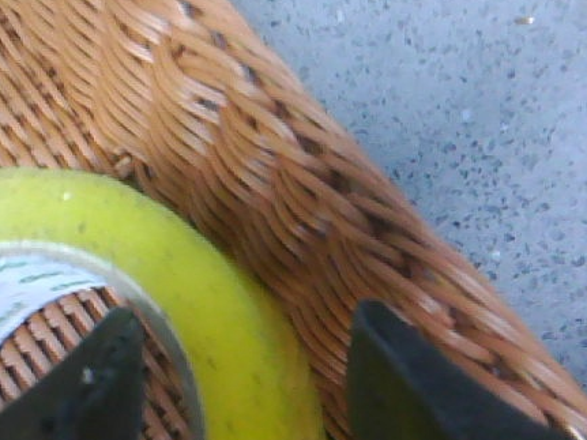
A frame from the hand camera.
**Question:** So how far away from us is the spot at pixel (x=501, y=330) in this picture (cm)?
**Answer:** 12.9 cm

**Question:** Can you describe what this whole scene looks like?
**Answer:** A bright yellow ring that looks like a roll of tape rests in an orange-brown woven basket. The basket sits on a grey speckled surface, and two blurry dark gripper tips reach in from the bottom of the view.

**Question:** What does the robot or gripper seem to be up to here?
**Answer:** It seems to be picking up or putting down a yellow roll of tape in a woven basket.

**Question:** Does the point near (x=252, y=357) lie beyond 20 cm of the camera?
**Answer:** nope

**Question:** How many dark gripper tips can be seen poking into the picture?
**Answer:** Two

